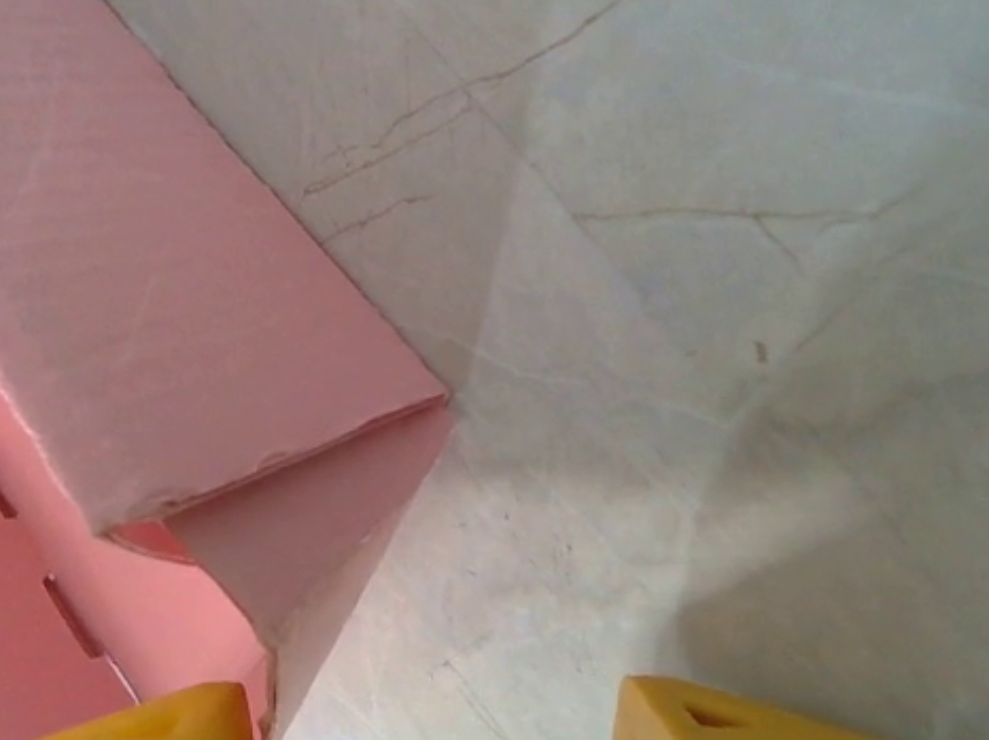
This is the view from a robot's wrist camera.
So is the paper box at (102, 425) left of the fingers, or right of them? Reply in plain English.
For the paper box, it's left.

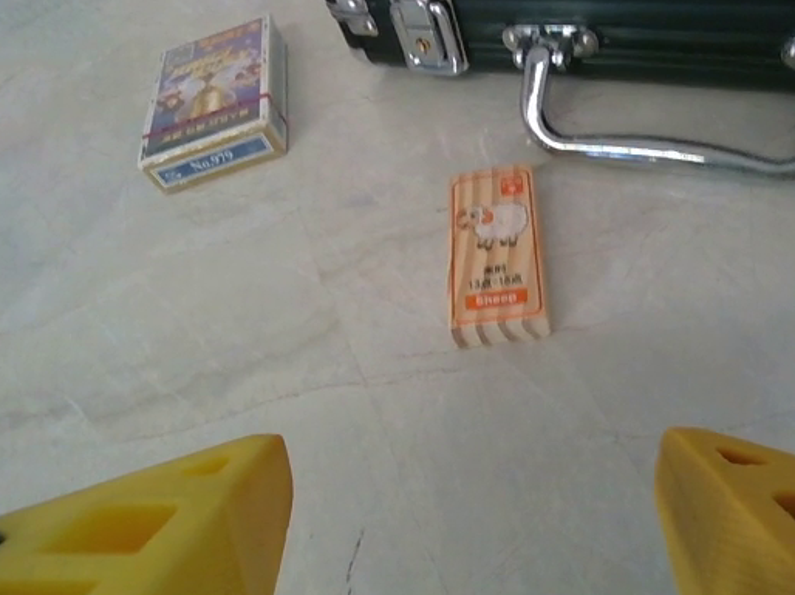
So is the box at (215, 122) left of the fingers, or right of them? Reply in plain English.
For the box at (215, 122), it's left.

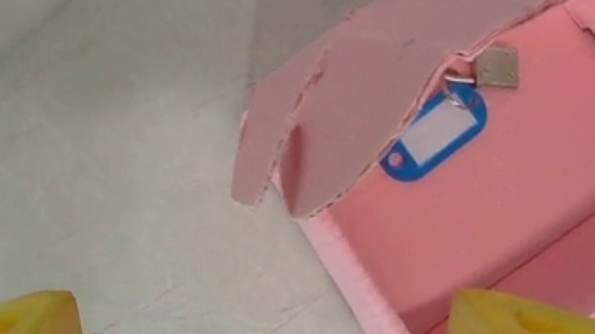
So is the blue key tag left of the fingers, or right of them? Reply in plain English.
For the blue key tag, it's right.

